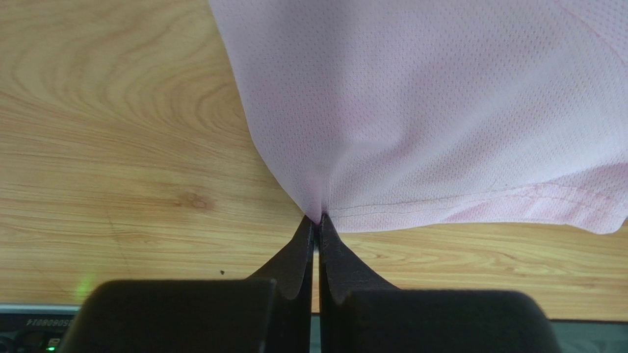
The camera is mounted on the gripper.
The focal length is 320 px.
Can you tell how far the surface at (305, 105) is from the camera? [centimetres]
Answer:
10.7
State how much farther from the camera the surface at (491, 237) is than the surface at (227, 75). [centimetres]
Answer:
7.1
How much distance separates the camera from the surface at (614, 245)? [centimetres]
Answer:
18.0
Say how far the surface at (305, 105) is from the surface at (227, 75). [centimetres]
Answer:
2.6
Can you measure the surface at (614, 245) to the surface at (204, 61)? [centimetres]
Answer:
23.2
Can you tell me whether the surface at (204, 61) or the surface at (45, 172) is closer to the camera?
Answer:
surface at (204, 61)
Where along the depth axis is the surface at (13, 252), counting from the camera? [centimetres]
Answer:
16.1
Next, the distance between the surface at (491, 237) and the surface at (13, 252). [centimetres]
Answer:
24.8
